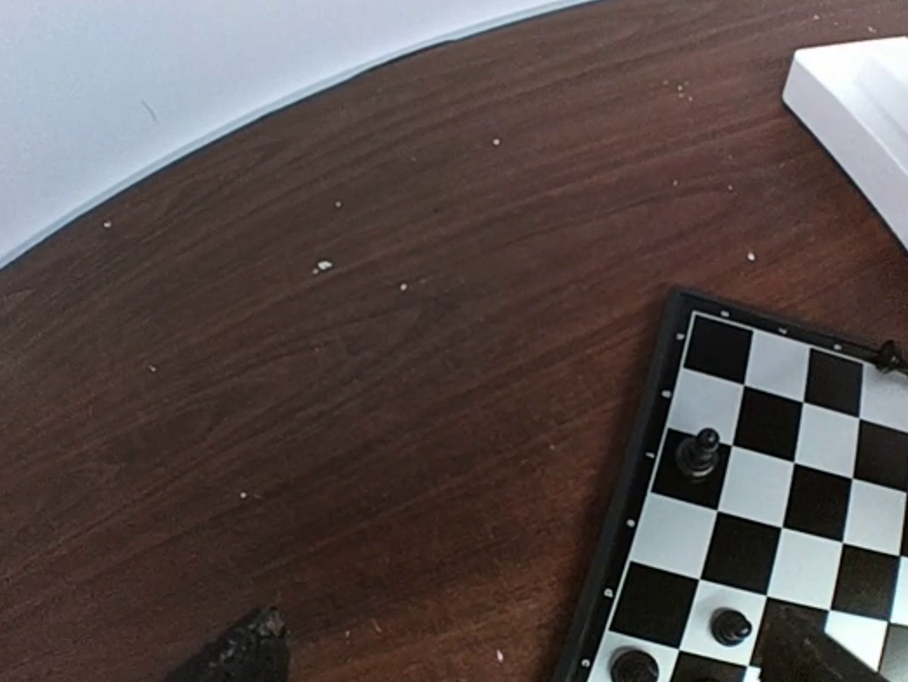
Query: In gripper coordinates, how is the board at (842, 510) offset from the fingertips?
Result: right: 146 mm, then down: 80 mm, then forward: 121 mm
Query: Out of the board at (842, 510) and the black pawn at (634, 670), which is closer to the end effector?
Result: the black pawn
